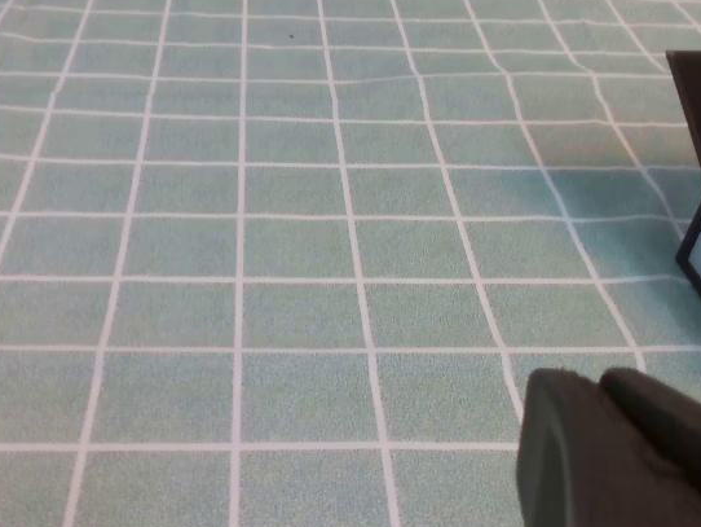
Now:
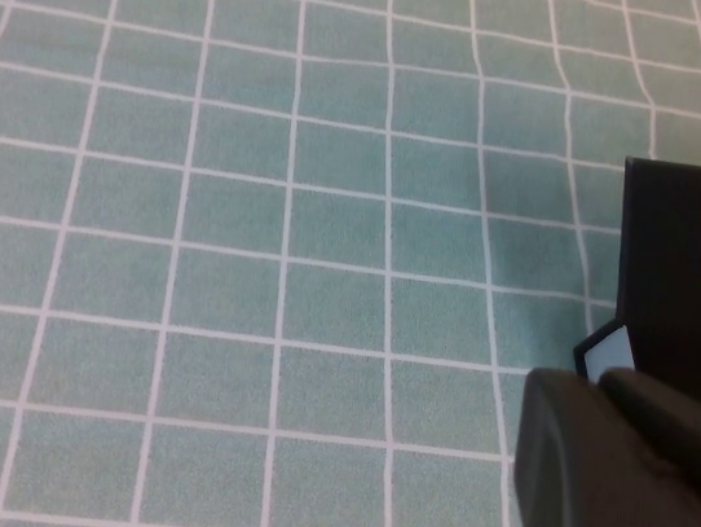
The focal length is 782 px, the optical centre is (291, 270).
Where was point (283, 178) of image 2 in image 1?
[336, 161]
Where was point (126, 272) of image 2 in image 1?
[194, 241]
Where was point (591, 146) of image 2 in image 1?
[631, 112]
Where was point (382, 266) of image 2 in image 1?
[451, 214]
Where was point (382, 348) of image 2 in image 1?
[470, 276]
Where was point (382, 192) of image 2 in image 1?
[435, 162]
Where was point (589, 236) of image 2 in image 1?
[654, 172]
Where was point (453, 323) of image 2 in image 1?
[539, 249]
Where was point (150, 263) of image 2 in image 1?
[217, 232]
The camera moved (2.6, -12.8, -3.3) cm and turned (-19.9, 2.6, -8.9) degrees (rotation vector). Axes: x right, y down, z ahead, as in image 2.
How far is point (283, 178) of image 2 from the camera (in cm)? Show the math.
Match in image 1: (336, 161)
Lens distortion: small
With the camera's turn undone = (336, 161) rotated by (19.9, -2.6, 8.9) degrees = (345, -134)
Shift in y = -134 − 178 = -312 px
Pixels from centre = -134 − 270 = -404 px
Depth = (focal length × move down − pixels from centre × move ahead) ÷ shift = (782 × (-12.8) − (-404) × (-3.3)) ÷ (-312) = (-10009.6 − 1333.2) ÷ (-312) = -11342.8 ÷ (-312) = 36.4 cm
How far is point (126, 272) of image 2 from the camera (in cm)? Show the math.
Match in image 1: (194, 241)
Lens distortion: small
With the camera's turn undone = (194, 241) rotated by (19.9, -2.6, 8.9) degrees = (177, -66)
Shift in y = -66 − 272 = -338 px
Pixels from centre = -66 − 270 = -336 px
Depth = (focal length × move down − pixels from centre × move ahead) ÷ shift = (782 × (-12.8) − (-336) × (-3.3)) ÷ (-338) = (-10009.6 − 1108.8) ÷ (-338) = -11118.4 ÷ (-338) = 32.9 cm
